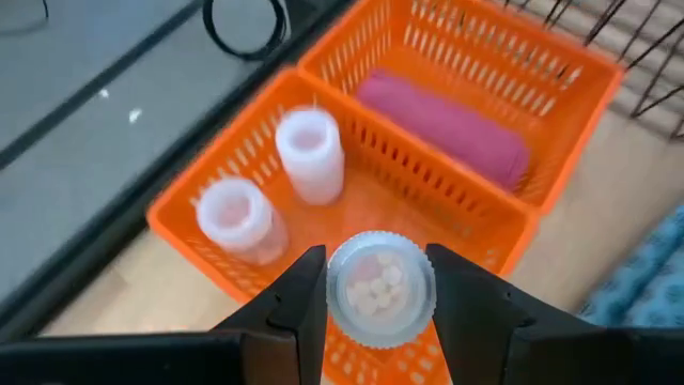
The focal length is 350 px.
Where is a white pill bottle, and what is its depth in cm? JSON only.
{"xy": [379, 290], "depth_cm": 9.3}
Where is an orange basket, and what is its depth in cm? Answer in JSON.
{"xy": [556, 96], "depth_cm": 22.3}
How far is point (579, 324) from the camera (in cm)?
5.9
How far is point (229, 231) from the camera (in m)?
0.162
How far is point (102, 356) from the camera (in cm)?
3.5
